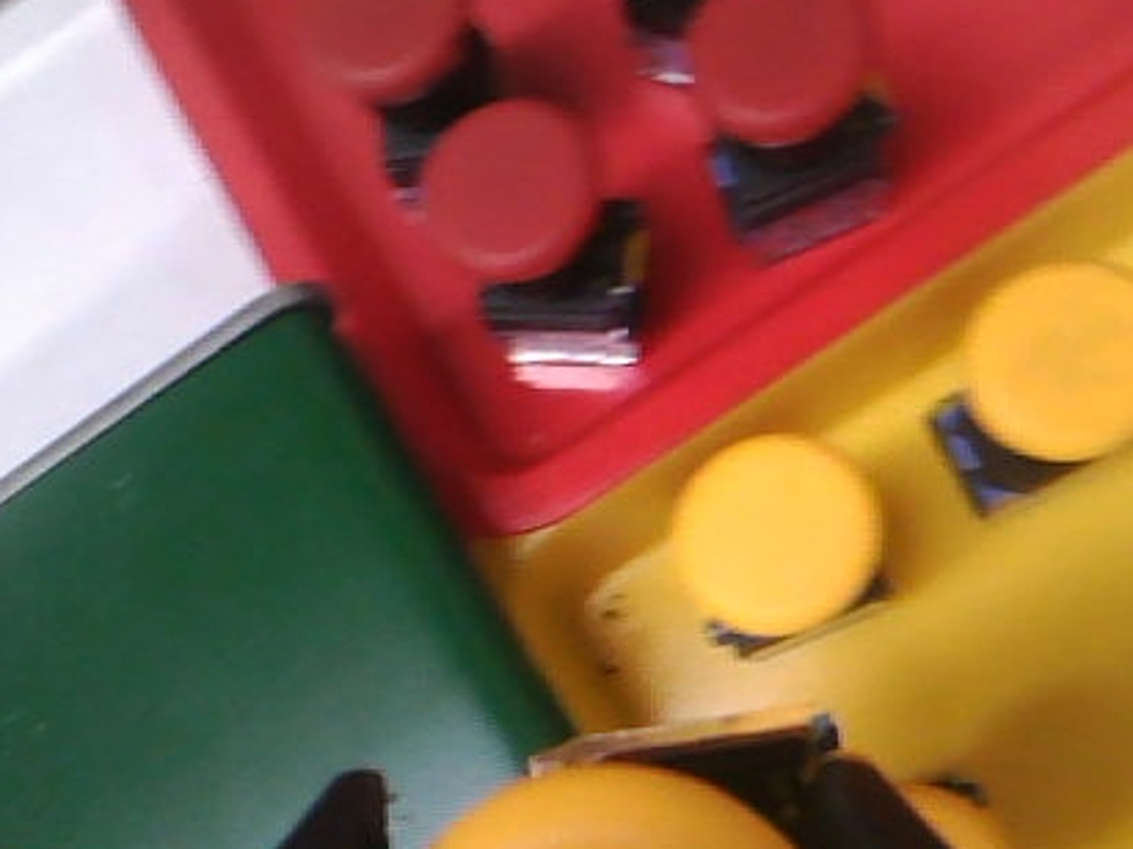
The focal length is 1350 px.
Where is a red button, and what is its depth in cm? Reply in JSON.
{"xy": [776, 37], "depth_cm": 27.0}
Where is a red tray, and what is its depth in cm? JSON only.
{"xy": [1057, 12], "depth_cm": 34.2}
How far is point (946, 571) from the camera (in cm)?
32.3
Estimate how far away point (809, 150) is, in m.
0.298
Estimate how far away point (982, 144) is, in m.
0.339
